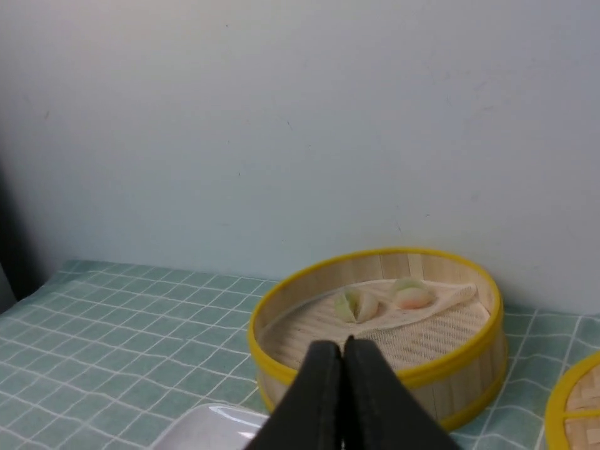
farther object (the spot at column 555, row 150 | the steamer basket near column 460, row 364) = spot at column 555, row 150
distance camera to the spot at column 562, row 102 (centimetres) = 53
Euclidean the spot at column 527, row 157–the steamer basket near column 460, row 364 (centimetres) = 23
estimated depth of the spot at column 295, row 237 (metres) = 0.78
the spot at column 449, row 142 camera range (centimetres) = 61
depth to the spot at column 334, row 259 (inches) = 27
